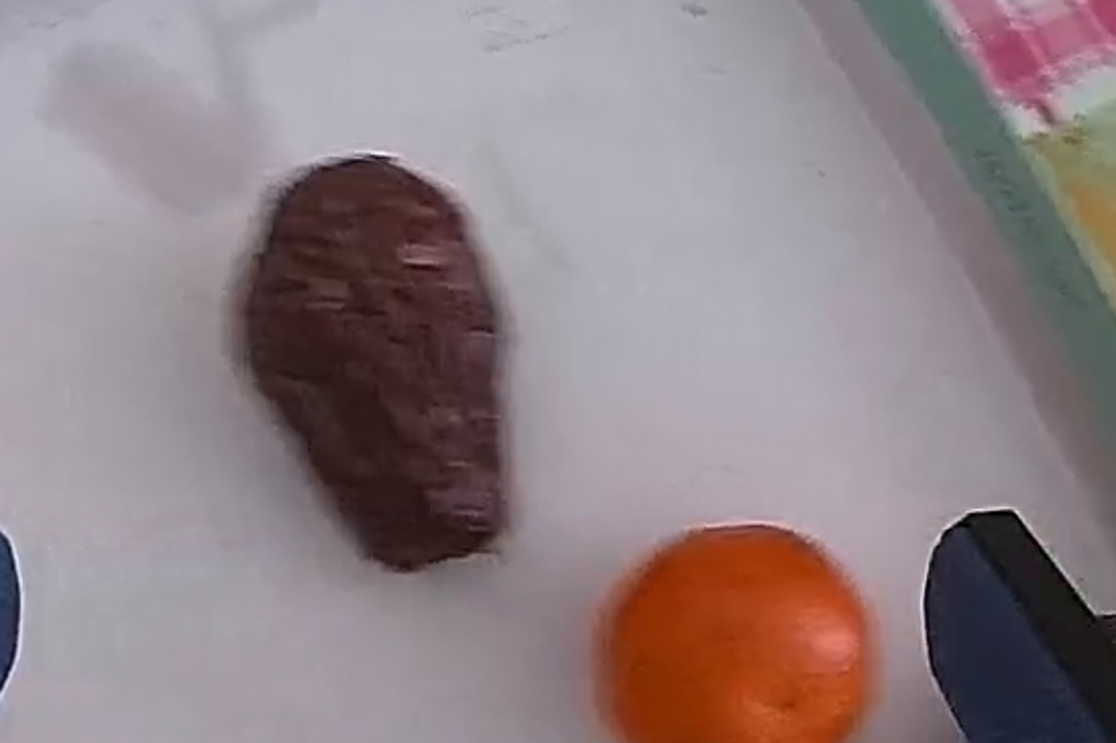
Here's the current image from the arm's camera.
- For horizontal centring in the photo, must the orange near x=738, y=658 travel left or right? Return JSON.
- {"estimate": "left"}
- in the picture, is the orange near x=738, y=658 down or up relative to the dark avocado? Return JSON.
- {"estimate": "down"}
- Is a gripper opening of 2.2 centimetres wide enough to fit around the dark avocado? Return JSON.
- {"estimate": false}
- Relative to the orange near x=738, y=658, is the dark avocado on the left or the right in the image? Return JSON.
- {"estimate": "left"}
